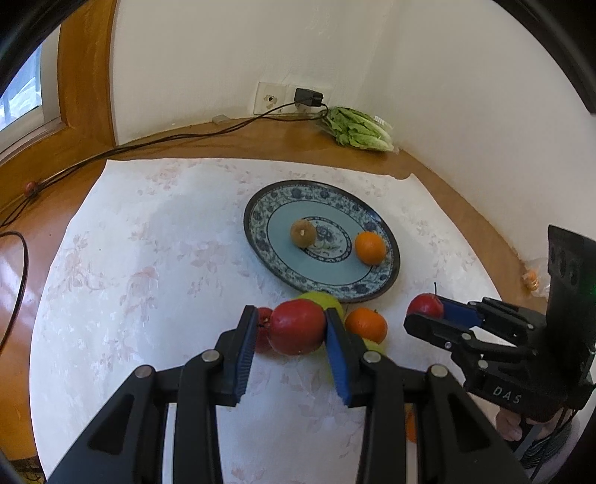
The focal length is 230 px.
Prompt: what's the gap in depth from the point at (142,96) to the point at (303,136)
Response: Approximately 18.2 cm.

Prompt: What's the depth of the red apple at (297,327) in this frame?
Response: About 10.5 cm.

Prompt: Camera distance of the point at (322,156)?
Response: Somewhere near 41.3 cm.

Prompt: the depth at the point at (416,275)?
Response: The camera is 25.5 cm from the point at (416,275).

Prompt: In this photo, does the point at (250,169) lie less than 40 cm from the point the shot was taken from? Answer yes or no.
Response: Yes.

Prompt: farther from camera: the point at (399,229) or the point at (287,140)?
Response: The more distant is the point at (287,140).

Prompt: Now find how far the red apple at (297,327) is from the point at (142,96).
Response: Approximately 46.4 cm.

